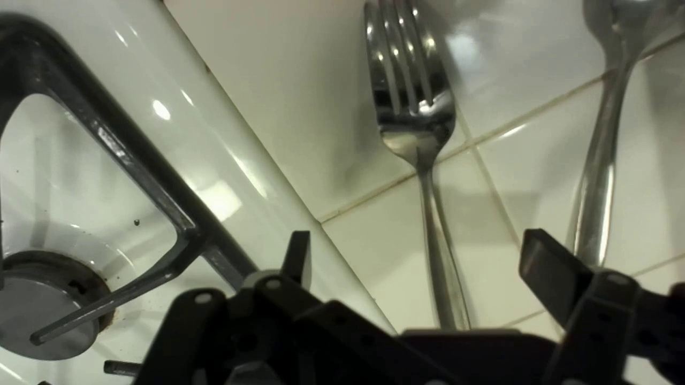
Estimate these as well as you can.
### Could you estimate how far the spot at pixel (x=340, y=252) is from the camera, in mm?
204 millimetres or so.

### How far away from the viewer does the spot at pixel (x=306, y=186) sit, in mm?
Roughly 187 millimetres.

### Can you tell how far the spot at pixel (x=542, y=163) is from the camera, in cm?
About 18.1 centimetres from the camera.

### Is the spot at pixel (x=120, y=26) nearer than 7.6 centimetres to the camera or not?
no

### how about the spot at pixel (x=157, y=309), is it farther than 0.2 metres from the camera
yes

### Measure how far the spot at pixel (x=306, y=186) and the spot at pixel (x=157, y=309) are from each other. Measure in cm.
Estimated: 15.6 centimetres.

